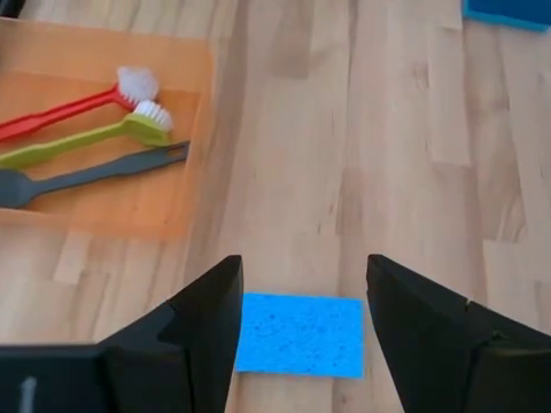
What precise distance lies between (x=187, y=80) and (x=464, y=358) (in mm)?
382

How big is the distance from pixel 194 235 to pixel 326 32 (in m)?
0.287

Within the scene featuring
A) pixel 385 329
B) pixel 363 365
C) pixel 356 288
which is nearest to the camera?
pixel 385 329

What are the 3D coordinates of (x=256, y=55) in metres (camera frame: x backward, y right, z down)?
(-0.425, -0.022, -0.172)

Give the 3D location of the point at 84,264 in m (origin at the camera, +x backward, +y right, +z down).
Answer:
(-0.331, -0.172, 0.052)

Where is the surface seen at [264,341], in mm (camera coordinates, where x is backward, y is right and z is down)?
(-303, -9, 111)

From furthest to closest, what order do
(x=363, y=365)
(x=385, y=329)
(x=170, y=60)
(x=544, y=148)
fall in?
(x=544, y=148) > (x=170, y=60) > (x=363, y=365) > (x=385, y=329)

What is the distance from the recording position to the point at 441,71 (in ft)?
1.412

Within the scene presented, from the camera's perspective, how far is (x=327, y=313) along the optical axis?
31.3cm

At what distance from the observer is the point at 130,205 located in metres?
0.353

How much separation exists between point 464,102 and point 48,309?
1.534ft

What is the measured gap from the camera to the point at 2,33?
0.359 metres

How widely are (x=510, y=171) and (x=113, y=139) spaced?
412 millimetres

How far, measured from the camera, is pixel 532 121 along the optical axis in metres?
0.413

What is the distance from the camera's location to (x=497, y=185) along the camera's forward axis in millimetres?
382

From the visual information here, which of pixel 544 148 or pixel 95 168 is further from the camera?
pixel 544 148

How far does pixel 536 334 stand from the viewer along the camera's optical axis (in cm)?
6.2

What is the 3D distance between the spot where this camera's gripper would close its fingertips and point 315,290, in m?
0.233

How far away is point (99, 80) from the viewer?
39.8 cm

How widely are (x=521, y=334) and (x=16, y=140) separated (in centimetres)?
43.6

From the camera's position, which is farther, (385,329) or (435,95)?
(435,95)

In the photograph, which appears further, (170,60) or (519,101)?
(519,101)

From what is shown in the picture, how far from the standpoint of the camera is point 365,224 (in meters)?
0.359

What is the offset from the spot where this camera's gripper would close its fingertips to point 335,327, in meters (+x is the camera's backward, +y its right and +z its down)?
(-0.200, 0.041, 0.081)

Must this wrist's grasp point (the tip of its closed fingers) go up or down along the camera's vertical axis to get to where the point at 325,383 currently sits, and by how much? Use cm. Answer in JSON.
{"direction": "down", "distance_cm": 12.8}

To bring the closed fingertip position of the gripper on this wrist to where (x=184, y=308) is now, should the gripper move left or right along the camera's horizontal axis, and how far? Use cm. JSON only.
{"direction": "left", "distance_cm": 2.7}

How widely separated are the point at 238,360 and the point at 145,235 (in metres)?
0.141
